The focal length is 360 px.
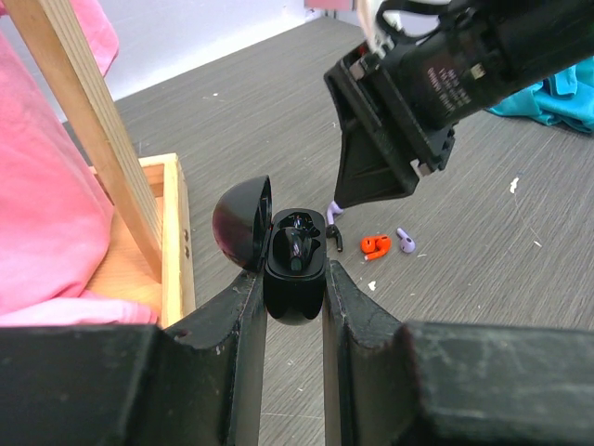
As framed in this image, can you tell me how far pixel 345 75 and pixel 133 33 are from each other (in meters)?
0.518

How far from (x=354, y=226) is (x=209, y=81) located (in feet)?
1.311

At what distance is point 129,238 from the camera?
1.246ft

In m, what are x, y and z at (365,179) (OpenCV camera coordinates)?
(0.053, -0.034, 0.281)

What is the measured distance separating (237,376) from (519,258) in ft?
1.220

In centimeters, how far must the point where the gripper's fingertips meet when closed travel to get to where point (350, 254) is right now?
22.8

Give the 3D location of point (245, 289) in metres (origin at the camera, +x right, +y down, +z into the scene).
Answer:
(-0.015, 0.019, 0.106)

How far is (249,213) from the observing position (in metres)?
0.117

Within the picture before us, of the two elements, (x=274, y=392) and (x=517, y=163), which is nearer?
(x=274, y=392)

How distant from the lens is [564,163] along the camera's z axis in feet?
1.511

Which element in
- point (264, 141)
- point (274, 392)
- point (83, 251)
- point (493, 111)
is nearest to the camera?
point (274, 392)

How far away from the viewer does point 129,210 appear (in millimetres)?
269

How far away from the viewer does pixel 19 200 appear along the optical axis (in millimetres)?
288

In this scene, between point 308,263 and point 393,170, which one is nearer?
point 308,263

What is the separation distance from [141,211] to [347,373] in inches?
9.72

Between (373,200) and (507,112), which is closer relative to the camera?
(373,200)

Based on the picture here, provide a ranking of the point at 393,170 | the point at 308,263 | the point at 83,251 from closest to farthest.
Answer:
the point at 308,263 < the point at 393,170 < the point at 83,251

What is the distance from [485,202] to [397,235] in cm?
12.1

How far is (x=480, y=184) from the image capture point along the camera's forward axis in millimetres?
437

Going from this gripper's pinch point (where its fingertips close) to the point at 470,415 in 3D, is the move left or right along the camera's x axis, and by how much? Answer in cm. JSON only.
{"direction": "right", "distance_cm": 1.7}

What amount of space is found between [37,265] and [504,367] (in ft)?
1.168

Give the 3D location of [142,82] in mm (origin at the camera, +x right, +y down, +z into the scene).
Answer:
(-268, -246, 626)

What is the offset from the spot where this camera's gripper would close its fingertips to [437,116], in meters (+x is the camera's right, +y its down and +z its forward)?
(0.091, -0.085, 0.078)

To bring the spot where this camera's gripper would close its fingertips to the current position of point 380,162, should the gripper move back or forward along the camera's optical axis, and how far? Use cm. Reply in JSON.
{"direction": "forward", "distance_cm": 11.4}

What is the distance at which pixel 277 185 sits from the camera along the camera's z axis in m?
0.442

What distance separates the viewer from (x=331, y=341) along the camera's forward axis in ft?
0.306

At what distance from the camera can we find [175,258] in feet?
0.993
